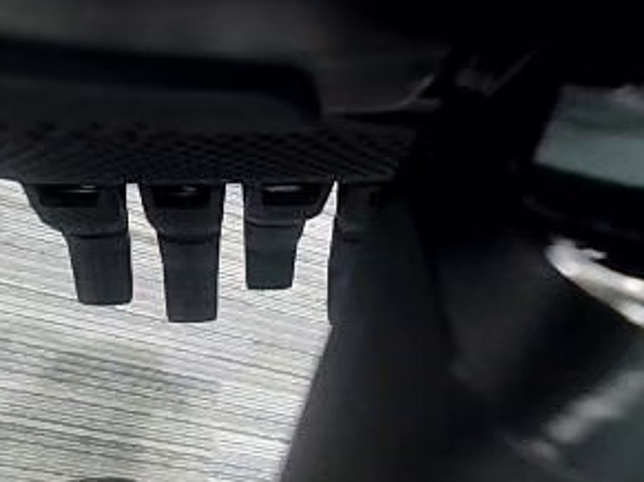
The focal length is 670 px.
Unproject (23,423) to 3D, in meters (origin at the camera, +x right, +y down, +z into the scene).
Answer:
(-0.244, 0.149, 0.523)

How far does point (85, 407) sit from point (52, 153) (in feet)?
1.681

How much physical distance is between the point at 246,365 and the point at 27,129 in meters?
0.542

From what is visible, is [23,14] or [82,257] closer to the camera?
[23,14]

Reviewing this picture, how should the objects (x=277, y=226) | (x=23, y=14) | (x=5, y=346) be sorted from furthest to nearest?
(x=5, y=346) > (x=277, y=226) > (x=23, y=14)

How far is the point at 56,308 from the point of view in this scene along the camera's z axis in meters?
0.551

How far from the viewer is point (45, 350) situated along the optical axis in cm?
54.1

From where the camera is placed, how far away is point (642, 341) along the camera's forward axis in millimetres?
52

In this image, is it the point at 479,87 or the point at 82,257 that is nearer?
the point at 479,87

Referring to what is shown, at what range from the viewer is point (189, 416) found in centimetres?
57.0

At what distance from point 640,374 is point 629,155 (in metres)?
0.018

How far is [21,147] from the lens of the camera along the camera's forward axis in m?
0.078

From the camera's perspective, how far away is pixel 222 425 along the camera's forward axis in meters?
0.578

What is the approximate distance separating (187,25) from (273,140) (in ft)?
0.084

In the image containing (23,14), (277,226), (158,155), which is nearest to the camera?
(23,14)

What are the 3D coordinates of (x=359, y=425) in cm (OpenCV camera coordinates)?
(0.3, 1.8, 6.7)

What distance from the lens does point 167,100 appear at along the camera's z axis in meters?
0.065

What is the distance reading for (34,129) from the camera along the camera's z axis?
73 millimetres

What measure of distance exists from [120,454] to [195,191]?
1.598 ft

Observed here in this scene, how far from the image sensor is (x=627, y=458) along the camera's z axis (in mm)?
52

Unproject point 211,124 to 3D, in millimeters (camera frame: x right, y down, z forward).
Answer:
(-12, -12, 72)

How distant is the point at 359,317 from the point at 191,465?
0.538 meters

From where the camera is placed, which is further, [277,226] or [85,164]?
[277,226]
